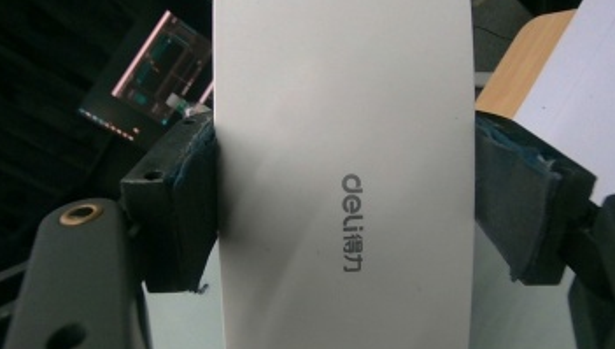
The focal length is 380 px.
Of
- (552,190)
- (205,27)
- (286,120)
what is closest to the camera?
(552,190)

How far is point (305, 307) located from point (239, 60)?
0.063m

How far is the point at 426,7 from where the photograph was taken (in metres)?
0.085

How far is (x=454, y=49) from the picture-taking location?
8.6cm

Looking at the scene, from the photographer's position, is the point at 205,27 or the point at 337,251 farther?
the point at 205,27

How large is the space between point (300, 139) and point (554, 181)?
0.175 ft

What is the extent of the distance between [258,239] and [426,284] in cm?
4.4

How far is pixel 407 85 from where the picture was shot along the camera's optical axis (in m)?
0.088

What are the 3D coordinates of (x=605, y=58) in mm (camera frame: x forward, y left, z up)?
(349, -288, 112)

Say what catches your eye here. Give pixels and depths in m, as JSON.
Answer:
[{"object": "eraser", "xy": [346, 162], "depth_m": 0.091}]

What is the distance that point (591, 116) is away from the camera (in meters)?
0.332

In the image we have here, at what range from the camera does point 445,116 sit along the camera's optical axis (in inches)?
3.51

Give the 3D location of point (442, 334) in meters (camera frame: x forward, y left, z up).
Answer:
(0.098, -0.035, -0.041)

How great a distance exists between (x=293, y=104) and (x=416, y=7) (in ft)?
0.118

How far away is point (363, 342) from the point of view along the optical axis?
9.9cm

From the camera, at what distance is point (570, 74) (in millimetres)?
373

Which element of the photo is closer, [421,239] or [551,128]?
[421,239]

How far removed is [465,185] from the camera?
3.59 inches
